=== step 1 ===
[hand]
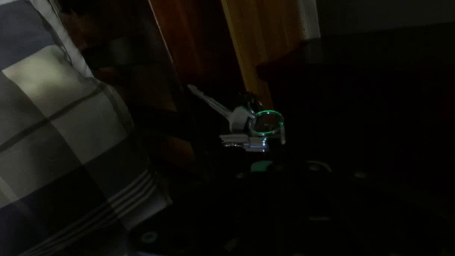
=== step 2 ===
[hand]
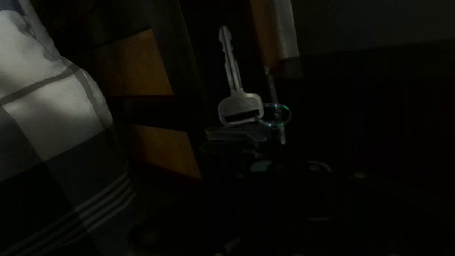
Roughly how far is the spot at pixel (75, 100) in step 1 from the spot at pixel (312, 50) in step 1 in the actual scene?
Around 131.8 cm.

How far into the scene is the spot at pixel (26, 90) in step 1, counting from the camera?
Maybe 31.2 cm.

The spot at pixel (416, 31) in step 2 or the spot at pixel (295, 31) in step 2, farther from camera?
It would be the spot at pixel (295, 31) in step 2.

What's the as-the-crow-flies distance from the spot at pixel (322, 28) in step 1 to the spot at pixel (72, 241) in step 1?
They're about 158.6 cm apart.

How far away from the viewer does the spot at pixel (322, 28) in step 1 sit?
The camera is 156.3 cm from the spot at pixel (322, 28) in step 1.

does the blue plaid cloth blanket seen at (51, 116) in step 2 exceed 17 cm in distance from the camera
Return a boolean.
True

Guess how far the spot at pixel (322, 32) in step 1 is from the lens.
The camera is 156.8 cm from the spot at pixel (322, 32) in step 1.

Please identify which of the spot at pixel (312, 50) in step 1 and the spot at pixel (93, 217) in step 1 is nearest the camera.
Pretty sure it's the spot at pixel (93, 217) in step 1.

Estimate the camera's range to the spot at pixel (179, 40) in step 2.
Close to 18.3 cm.

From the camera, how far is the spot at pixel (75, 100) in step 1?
34.6 cm, roughly.

